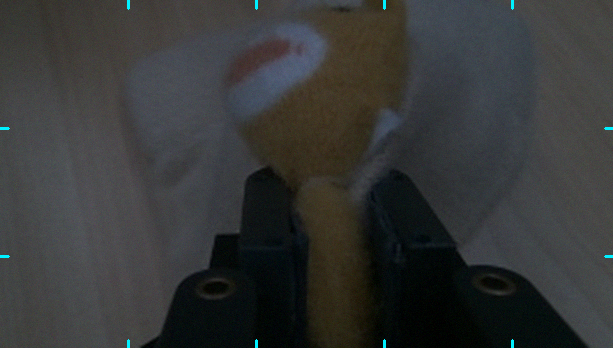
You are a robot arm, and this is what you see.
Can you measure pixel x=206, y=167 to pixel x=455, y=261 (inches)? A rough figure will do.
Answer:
5in.
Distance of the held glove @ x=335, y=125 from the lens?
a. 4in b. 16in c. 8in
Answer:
a.
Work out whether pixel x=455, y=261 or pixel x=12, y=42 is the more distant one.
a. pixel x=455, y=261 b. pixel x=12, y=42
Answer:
b.
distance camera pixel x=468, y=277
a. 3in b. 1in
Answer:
a.
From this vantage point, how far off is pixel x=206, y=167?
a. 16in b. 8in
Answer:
b.
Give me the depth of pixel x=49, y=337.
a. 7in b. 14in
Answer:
a.
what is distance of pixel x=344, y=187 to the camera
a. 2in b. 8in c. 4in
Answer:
c.
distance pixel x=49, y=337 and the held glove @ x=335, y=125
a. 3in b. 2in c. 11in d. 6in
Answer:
d.
